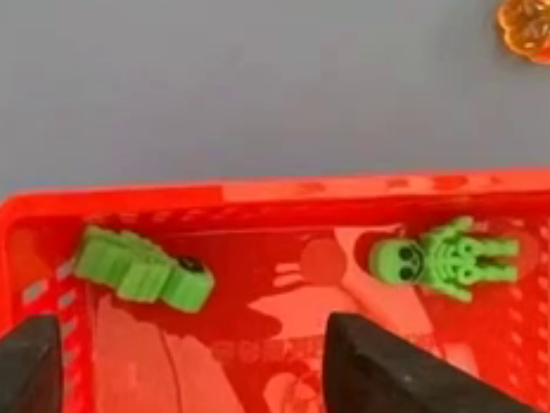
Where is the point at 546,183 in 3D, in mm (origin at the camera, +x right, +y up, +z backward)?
(48, 4, -152)

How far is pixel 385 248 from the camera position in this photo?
19.7 centimetres

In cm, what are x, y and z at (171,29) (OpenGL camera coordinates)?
(-2.7, 4.5, -19.7)

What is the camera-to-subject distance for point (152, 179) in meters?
0.20

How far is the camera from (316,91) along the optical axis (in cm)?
20.5

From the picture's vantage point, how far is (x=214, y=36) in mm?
199

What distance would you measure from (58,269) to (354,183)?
70 millimetres

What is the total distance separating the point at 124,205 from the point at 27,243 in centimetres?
2.3

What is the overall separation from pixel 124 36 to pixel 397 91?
7.2 cm

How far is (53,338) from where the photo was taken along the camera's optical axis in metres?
0.09

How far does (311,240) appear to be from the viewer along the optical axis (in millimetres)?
201

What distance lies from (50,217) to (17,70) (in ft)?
0.23

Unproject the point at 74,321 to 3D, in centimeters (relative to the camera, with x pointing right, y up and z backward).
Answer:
(-4.9, -2.8, -18.1)

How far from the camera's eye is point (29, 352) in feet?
0.27

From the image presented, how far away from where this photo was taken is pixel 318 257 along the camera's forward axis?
20.2 centimetres

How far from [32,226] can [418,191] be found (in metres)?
0.07

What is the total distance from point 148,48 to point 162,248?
0.05 meters

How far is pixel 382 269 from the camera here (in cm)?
19.8
